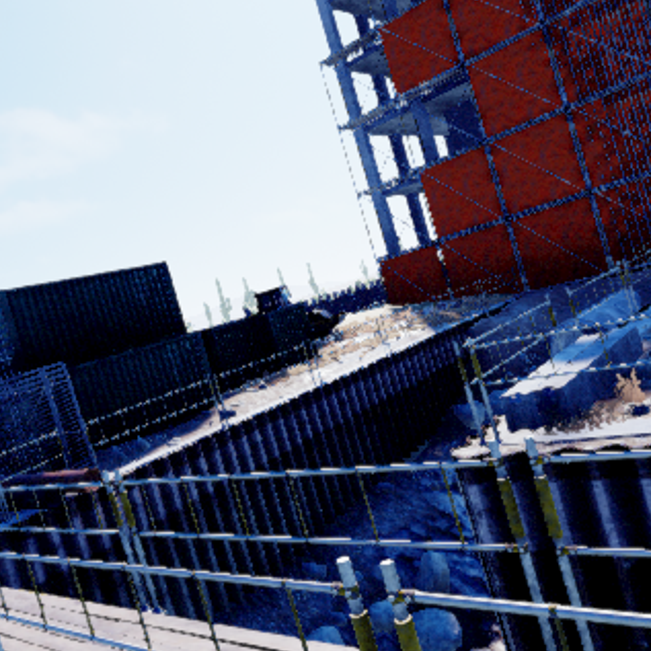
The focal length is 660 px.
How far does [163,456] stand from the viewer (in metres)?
15.0

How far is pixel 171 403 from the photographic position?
772 inches

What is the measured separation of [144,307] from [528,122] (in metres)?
21.4

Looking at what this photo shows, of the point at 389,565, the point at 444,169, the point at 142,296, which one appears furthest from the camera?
the point at 444,169

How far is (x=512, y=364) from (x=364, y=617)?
80.6 feet

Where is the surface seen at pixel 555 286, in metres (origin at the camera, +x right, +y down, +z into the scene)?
(10.74, -1.83, 32.64)

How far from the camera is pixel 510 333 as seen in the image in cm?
2758

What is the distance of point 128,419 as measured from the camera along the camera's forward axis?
1836 centimetres

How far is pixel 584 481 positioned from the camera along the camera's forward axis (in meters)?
7.89

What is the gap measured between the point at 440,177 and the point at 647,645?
3045 centimetres

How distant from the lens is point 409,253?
37.8 m

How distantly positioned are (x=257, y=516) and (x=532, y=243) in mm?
22673

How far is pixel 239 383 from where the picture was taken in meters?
24.8

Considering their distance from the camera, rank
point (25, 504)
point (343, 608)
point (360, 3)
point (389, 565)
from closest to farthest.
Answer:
point (389, 565) → point (25, 504) → point (343, 608) → point (360, 3)

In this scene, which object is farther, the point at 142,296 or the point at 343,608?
the point at 142,296

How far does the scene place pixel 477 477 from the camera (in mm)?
8575

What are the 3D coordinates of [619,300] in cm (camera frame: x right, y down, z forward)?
(1096, -91, 2628)

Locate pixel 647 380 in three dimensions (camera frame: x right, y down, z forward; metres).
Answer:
(4.59, 0.81, 10.05)

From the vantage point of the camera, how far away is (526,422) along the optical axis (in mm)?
9021

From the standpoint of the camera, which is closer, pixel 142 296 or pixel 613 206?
pixel 142 296

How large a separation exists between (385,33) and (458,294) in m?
14.6

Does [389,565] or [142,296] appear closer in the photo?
[389,565]

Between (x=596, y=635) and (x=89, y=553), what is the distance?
930 centimetres
